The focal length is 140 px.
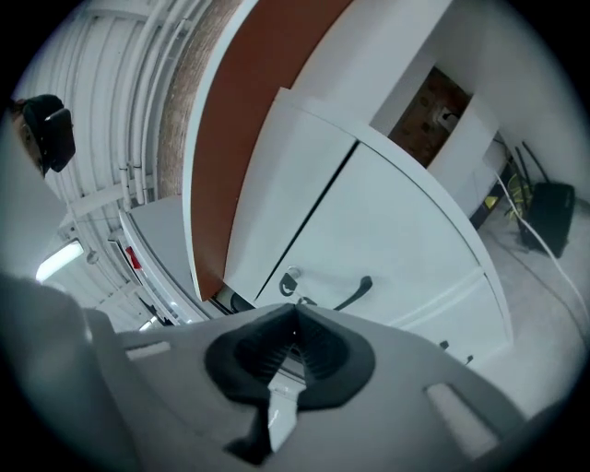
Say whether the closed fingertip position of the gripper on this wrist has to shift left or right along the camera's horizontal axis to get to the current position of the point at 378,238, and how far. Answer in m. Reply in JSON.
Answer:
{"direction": "right", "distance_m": 0.080}

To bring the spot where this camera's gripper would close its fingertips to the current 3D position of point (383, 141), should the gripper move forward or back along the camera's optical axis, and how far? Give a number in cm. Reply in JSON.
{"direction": "back", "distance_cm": 2.7}

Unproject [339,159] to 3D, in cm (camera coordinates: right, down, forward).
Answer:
(3.4, -6.0, 9.8)

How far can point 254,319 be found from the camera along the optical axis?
80mm

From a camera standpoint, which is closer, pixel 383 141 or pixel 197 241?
pixel 383 141

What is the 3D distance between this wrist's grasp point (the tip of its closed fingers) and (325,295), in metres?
0.082

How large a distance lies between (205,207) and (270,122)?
9.7cm

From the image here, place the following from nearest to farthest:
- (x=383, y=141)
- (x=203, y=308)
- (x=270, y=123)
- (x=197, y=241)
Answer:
(x=383, y=141) < (x=270, y=123) < (x=197, y=241) < (x=203, y=308)

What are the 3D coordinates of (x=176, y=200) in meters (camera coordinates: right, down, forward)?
(-0.759, -0.226, 0.720)

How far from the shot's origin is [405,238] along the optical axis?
103 mm

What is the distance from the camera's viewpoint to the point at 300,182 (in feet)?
0.388

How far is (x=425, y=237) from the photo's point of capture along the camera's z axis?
9.4 centimetres

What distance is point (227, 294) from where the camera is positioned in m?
0.488

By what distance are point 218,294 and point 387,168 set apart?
587 mm

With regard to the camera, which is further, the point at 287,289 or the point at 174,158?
the point at 174,158

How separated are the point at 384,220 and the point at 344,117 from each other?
0.088 m

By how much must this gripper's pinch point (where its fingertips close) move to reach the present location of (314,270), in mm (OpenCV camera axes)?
(29, -13, 51)

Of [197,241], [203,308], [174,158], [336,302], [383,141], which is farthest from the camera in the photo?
[174,158]

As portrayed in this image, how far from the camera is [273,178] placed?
126mm

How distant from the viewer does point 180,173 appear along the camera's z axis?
1.015 metres

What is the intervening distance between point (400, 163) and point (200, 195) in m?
0.159

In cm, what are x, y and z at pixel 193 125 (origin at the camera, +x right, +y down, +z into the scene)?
(-6.5, -7.0, 6.3)

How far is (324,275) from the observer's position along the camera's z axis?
155 mm

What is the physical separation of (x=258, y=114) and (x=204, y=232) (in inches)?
4.91

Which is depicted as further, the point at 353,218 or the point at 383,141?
the point at 353,218

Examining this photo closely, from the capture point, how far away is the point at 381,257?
11.9cm

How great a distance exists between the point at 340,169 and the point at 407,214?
65 millimetres
